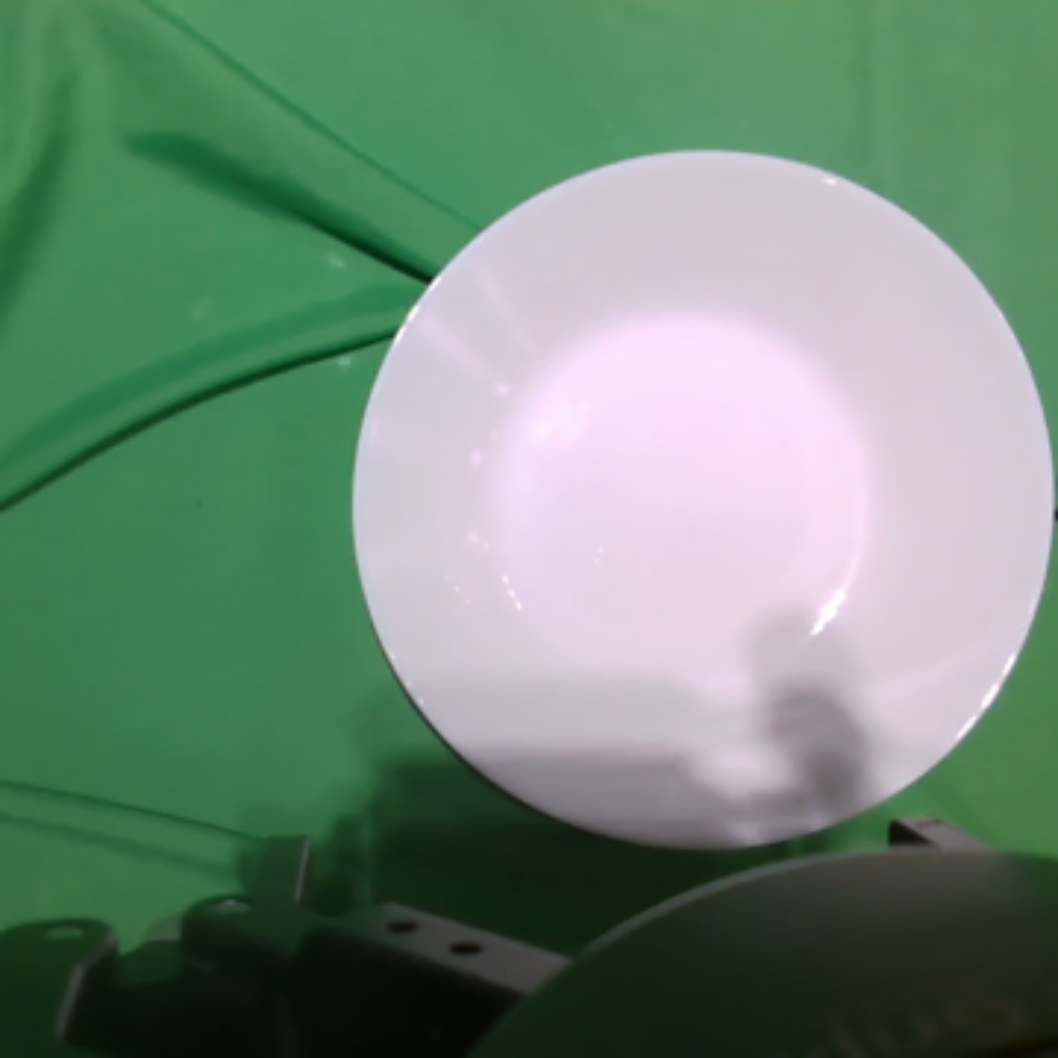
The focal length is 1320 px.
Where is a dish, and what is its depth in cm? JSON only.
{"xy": [703, 468], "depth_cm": 41.8}
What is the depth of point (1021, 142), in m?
0.420
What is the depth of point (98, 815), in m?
0.427
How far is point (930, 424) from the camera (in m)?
0.405
